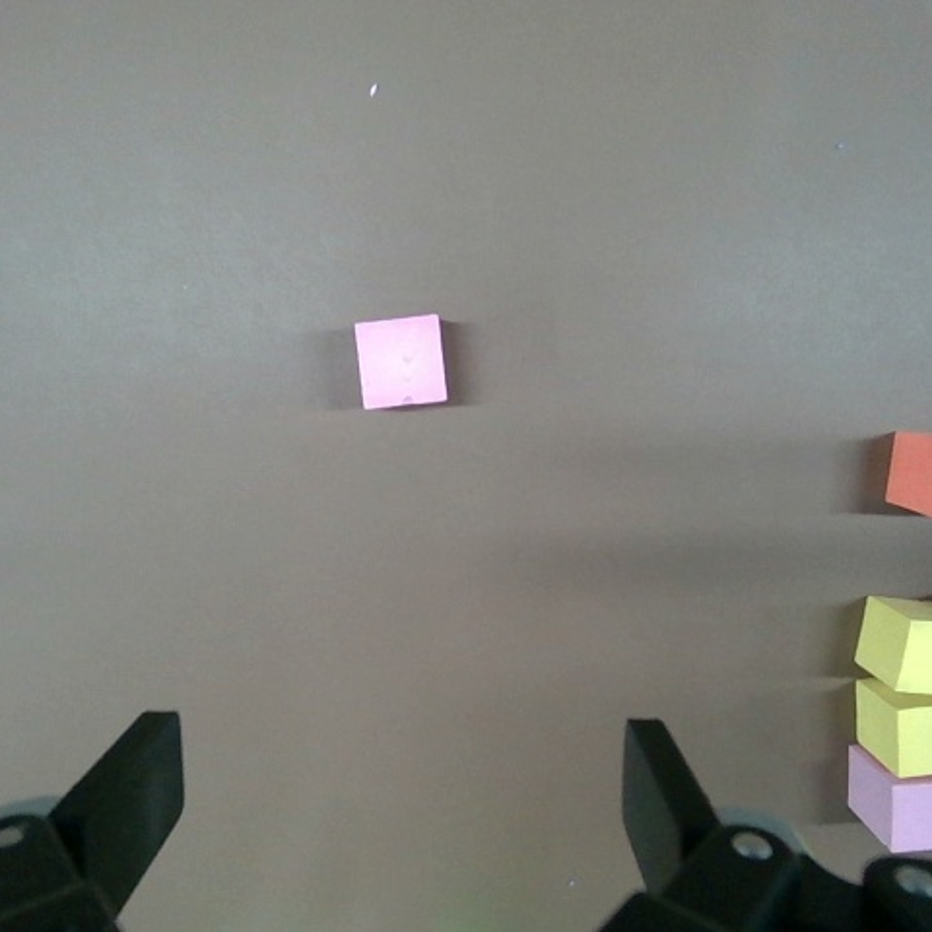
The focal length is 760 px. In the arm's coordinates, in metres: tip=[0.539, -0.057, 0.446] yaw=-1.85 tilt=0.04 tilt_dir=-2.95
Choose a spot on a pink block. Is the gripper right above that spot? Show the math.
Pink block: pixel (399, 350)
Spot straight below the gripper: (428, 483)
Gap right in the image ≈ -0.018 m
Gap up in the image ≈ 0.105 m
Image right, in the arm's axes = (cos(yaw), sin(yaw)) = (cos(-1.85), sin(-1.85)) = (-0.276, -0.961)
Image up, in the arm's axes = (-sin(yaw), cos(yaw)) = (0.961, -0.276)
Move = gap right · image right + gap up · image up = -0.018 · (-0.276, -0.961) + 0.105 · (0.961, -0.276) = (0.106, -0.012) m
New position = tip + move = (0.539, -0.057) + (0.106, -0.012) = (0.645, -0.069) m
Length of the move = √(0.106² + (-0.012)²) = 0.107 m
Lined up (within 0.02 m)? 0.107 ≥ 0.02, so no
